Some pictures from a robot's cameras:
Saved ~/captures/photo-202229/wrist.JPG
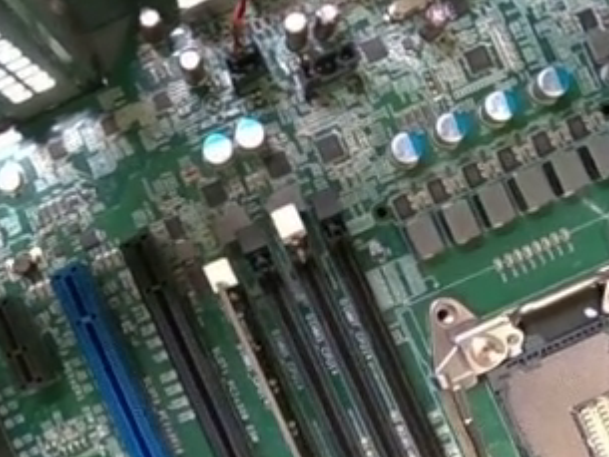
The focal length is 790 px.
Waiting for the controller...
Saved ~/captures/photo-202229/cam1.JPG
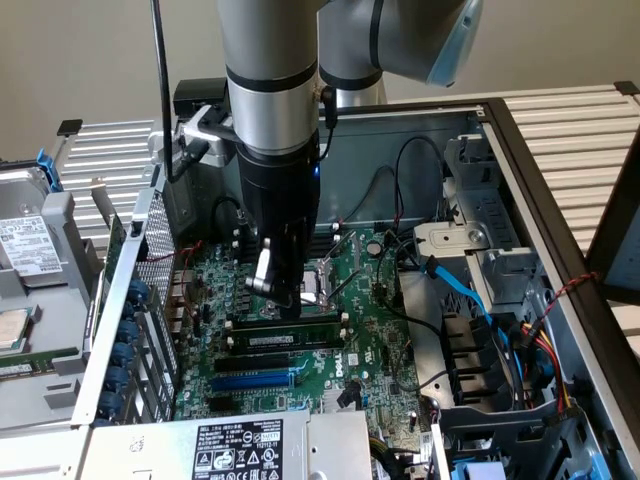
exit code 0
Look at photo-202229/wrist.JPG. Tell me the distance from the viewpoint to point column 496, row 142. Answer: Its depth is about 21.9 centimeters.
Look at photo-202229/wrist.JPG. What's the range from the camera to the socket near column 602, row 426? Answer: 21.2 centimeters.
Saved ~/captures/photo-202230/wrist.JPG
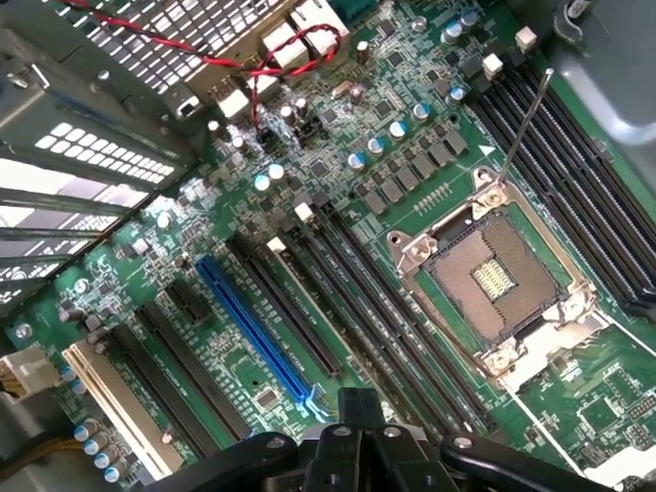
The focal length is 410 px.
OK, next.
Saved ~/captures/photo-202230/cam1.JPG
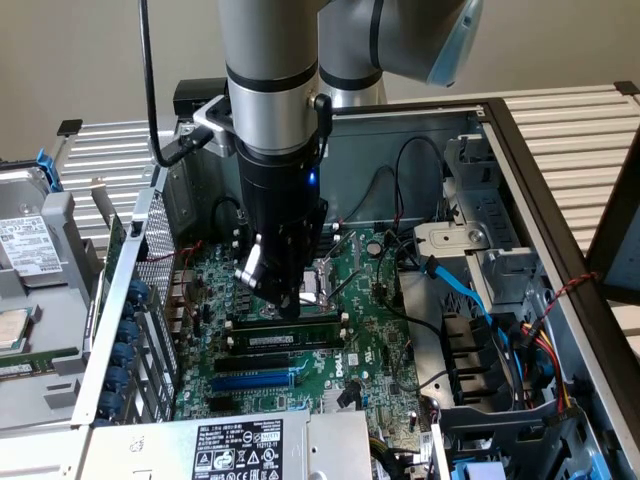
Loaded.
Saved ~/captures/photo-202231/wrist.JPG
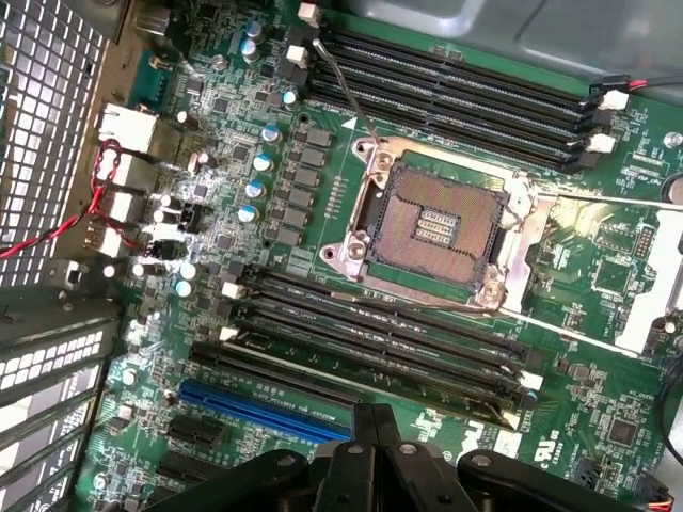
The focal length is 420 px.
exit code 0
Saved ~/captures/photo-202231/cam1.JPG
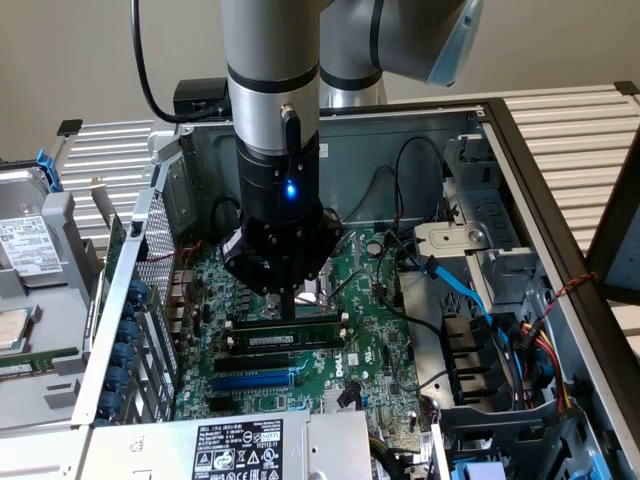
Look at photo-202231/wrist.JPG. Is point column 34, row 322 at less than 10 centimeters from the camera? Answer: no
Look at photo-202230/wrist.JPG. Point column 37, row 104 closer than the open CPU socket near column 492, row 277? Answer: yes
